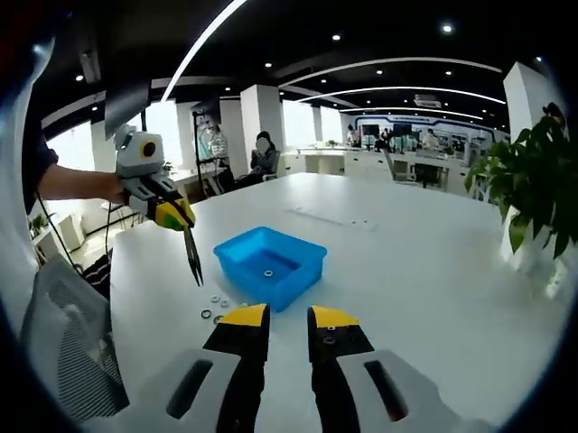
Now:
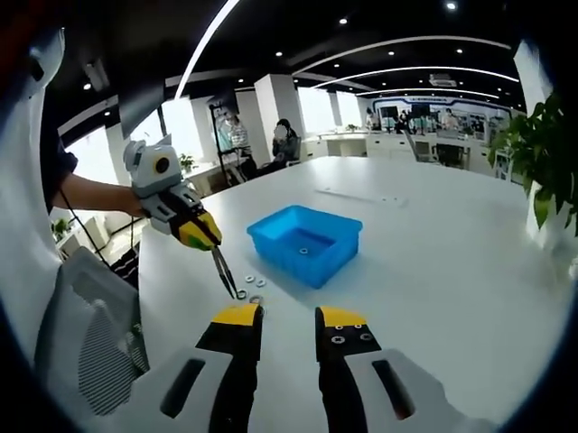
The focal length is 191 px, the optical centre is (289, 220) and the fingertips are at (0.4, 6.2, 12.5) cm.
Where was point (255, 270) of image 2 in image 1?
[220, 290]
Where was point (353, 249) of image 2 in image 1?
[317, 274]
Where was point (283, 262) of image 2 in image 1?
[247, 284]
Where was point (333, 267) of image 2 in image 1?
[296, 291]
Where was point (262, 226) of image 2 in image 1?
[229, 247]
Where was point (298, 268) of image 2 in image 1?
[261, 290]
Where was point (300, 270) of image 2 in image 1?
[263, 292]
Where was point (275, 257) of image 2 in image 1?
[240, 279]
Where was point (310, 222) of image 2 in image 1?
[277, 244]
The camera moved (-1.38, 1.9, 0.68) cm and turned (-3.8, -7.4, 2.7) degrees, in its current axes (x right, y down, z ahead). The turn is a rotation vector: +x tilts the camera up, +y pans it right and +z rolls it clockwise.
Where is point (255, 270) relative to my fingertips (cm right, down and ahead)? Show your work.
In image 1: (220, 290)
Lens distortion: small
Corrected for the turn = (220, 290) rotated by (3.8, 7.4, -2.7) degrees = (251, 276)
Disparity in y = 276 - 270 = 6 px, too small to triangulate
Depth ≈ 30.7 cm
Right of the camera ≈ -5.8 cm
Down from the camera ≈ 8.2 cm
Offset = (right, down, depth) - fingertips = (-5.8, 8.2, 30.7) - (0.4, 6.2, 12.5) = (-6.2, 2.0, 18.2) cm
Between the fingers? no
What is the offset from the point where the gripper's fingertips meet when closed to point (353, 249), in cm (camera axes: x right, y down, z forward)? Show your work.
In image 1: (317, 274)
Lens distortion: too large to triangulate
Depth ≈ 28.1 cm
Right of the camera ≈ 9.8 cm
Down from the camera ≈ 4.4 cm
Offset = (right, down, depth) - fingertips = (9.8, 4.4, 28.1) - (0.4, 6.2, 12.5) = (9.4, -1.8, 15.6) cm
Between the fingers? no
